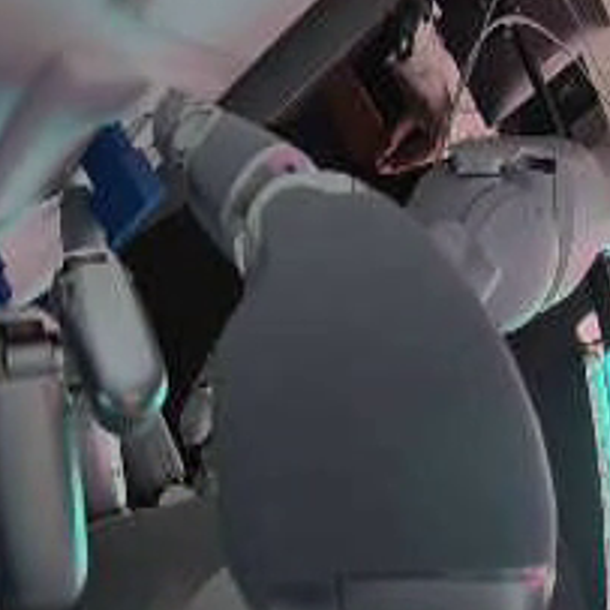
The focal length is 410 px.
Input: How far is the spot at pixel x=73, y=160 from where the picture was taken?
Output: 0.117 meters
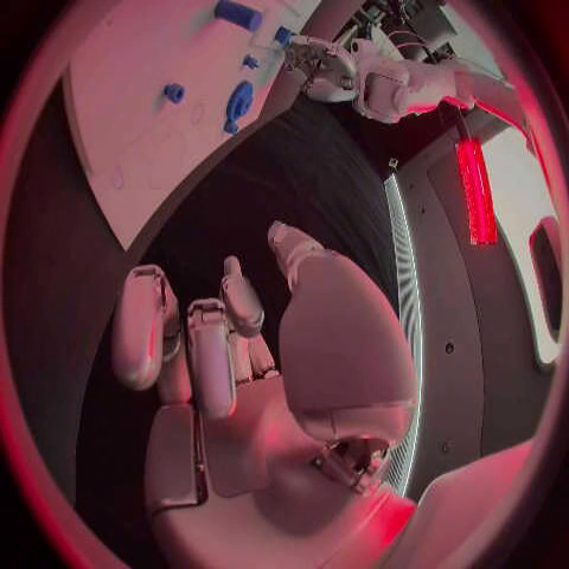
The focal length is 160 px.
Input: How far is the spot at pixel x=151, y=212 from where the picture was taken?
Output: 0.173 meters
